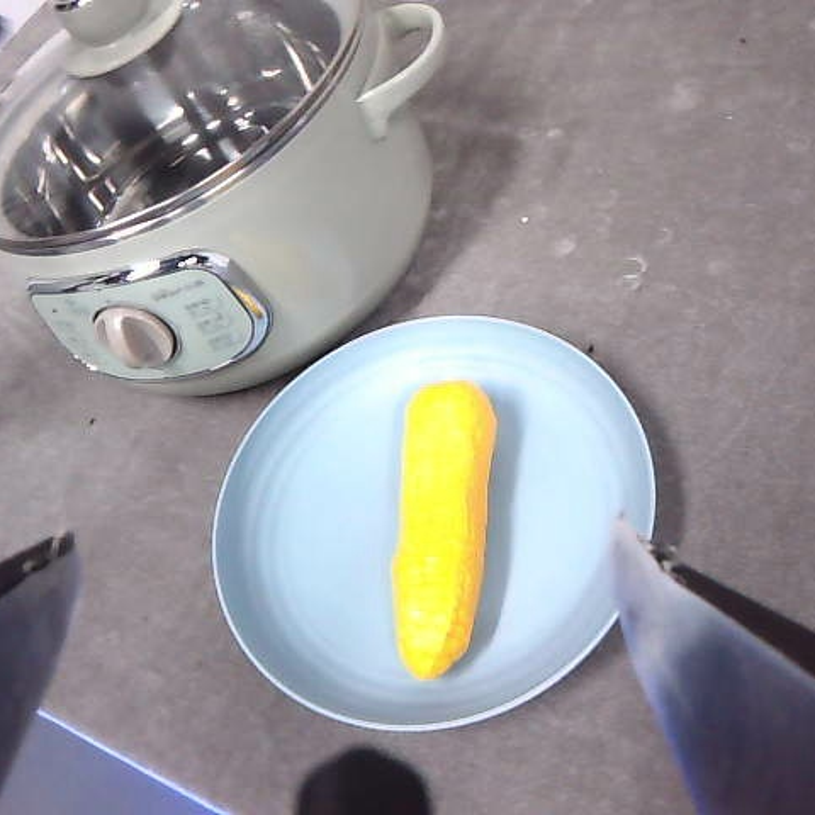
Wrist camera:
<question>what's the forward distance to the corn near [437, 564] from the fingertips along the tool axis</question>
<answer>About 14.7 centimetres.</answer>
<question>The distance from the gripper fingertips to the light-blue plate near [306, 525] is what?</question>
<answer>About 24.3 centimetres.</answer>
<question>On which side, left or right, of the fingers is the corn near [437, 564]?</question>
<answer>Right.</answer>
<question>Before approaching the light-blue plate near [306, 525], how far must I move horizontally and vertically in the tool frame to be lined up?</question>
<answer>2.1 centimetres to the left, 11.7 centimetres down.</answer>
